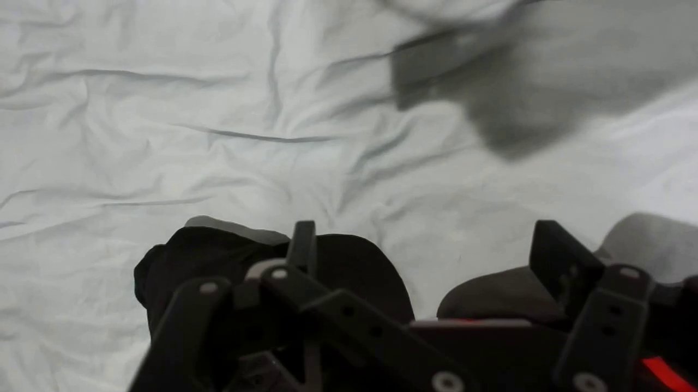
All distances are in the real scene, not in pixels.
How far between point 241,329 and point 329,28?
27.2cm

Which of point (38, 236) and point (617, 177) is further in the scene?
point (38, 236)

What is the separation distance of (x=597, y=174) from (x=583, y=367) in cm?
26.5

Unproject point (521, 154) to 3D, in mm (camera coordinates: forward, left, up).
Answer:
(307, -130, 33)

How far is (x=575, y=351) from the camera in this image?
0.255 ft

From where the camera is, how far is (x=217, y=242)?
1.340ft

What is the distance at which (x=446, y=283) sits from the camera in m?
0.36

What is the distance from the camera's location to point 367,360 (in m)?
0.08

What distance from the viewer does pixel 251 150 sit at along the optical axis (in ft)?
1.26

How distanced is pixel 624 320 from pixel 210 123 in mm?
371

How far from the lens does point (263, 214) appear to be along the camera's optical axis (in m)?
0.40

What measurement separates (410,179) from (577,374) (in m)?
0.28

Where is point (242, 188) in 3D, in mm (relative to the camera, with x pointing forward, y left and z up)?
(401, 109, 9)

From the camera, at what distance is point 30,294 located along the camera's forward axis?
586 millimetres

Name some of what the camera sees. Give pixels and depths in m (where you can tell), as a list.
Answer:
- red strip (668, 375)
- black cap (360, 267): 0.371 m

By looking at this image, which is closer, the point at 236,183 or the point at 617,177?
the point at 617,177

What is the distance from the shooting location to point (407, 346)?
79 mm

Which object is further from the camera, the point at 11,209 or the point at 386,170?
the point at 11,209
